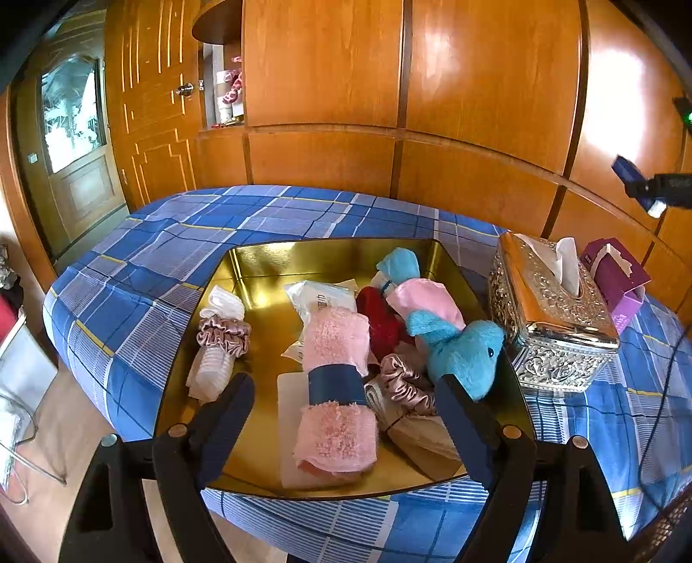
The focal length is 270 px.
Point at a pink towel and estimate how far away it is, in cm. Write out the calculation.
Position in the image: (337, 335)
Edge pixels: (304, 339), (369, 343)
Span in the image = √((369 - 304)² + (343 - 339)²) = 65 px
Physical span ≈ 4.9 cm
Distance from the camera = focal length × physical span / span in the image = 270 × 4.9 / 65 = 20.4 cm
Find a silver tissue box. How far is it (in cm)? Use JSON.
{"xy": [561, 337], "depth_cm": 15.5}
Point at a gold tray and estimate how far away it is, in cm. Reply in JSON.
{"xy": [255, 272], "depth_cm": 33.8}
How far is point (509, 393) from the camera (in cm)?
17.2
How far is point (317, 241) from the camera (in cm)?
32.0
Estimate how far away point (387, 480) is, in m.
0.168
